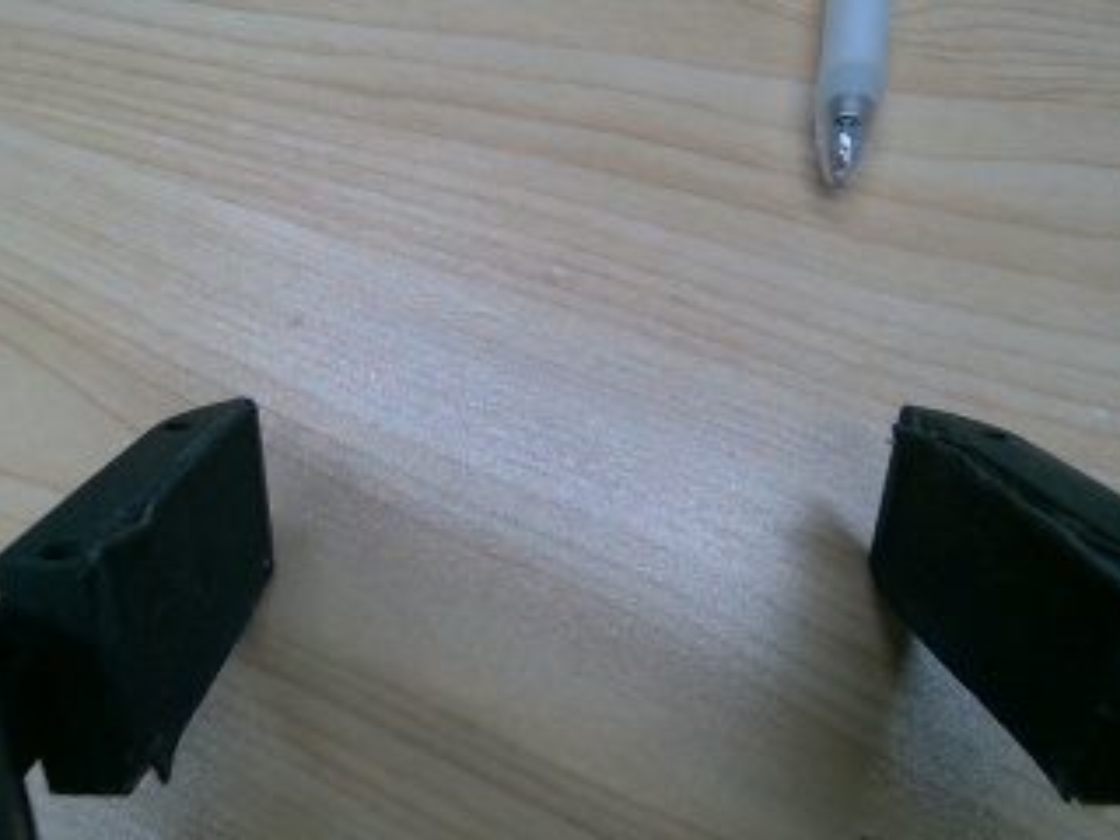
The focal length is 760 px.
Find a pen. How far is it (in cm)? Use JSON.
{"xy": [852, 82], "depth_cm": 12.9}
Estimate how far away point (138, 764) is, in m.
0.063
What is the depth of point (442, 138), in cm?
13.6
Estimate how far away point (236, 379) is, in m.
0.114
